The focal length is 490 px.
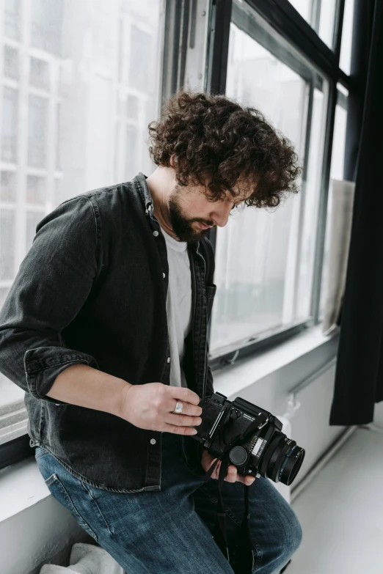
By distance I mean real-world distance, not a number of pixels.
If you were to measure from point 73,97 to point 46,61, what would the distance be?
0.10m

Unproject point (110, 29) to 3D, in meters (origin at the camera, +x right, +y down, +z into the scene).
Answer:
(-0.20, -0.62, 1.18)

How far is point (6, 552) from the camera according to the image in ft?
2.84

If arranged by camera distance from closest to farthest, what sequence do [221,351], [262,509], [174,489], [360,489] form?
[174,489] → [262,509] → [221,351] → [360,489]

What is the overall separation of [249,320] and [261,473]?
3.84 ft

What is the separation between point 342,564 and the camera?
164cm

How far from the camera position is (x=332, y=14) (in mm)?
2420

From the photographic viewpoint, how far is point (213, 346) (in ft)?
5.89

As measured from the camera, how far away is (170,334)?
3.42ft

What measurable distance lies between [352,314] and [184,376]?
127cm

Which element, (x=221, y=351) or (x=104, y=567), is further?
(x=221, y=351)

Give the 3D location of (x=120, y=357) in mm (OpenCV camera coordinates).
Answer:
(-132, 131, 905)

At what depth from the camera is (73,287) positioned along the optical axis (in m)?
0.79

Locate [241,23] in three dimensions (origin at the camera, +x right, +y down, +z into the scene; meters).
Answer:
(0.18, -0.92, 1.69)

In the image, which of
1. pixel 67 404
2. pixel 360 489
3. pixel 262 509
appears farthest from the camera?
pixel 360 489

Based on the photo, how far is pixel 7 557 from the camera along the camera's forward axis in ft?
2.86

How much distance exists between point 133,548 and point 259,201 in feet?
2.39

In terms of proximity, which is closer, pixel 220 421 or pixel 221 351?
pixel 220 421

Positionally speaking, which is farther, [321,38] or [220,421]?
[321,38]

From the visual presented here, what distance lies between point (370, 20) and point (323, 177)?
78 cm

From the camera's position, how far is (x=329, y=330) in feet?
8.01

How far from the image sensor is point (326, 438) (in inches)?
96.9

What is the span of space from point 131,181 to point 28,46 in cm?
34
